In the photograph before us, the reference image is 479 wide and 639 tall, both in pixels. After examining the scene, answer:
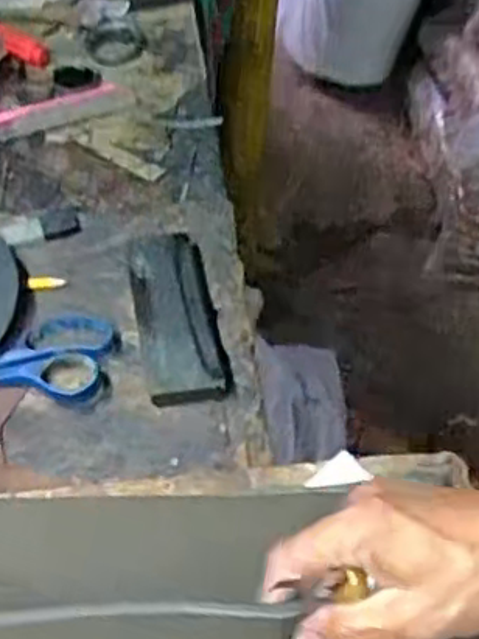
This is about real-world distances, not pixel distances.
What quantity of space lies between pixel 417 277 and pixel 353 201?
201 mm

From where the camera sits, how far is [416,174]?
1.880 m

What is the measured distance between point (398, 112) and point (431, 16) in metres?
0.216

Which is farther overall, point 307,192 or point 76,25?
point 307,192

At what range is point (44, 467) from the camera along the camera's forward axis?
0.582 metres

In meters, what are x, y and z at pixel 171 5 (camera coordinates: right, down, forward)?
(-0.068, -0.308, 0.914)

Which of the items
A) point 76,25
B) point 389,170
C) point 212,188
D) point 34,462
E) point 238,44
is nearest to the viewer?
point 34,462

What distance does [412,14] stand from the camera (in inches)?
82.62

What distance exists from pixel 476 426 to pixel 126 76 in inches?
41.40

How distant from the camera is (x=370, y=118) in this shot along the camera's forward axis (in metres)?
2.152

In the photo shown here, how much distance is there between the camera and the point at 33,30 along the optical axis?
0.901 meters

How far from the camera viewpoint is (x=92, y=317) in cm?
65.1

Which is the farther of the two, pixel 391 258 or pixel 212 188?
pixel 391 258

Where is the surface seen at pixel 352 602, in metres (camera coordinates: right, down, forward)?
(0.050, 0.126, 0.398)

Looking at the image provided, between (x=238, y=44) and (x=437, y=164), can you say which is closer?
(x=238, y=44)

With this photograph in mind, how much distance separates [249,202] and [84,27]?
3.054 ft

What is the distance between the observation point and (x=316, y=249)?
1870 millimetres

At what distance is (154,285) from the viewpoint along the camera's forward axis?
66.4 cm

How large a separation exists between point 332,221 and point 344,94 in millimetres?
465

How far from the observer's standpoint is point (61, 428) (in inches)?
23.70

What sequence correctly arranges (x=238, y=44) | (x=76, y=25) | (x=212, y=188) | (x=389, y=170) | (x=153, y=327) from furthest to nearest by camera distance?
(x=389, y=170) → (x=238, y=44) → (x=76, y=25) → (x=212, y=188) → (x=153, y=327)

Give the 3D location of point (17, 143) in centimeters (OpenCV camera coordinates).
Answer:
(-19.7, -15.5, 80.6)
